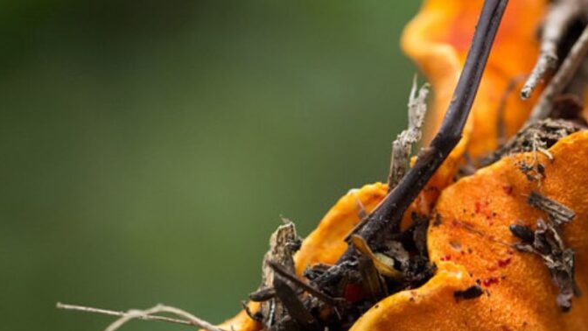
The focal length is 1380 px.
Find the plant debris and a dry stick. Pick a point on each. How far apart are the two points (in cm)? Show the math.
Plant debris: at (551, 246), depth ~ 15.3 cm
Dry stick: at (185, 321), depth ~ 14.9 cm
Gap in the image plane ~ 4.1 cm
Depth gap = 15.3 - 14.9 = 0.4 cm
Distance = sqrt(gap in the image plane**2 + depth gap**2) = sqrt(4.1**2 + 0.4**2) = 4.1 cm
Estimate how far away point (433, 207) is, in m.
0.15
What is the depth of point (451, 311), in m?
0.15
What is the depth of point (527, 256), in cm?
15.2
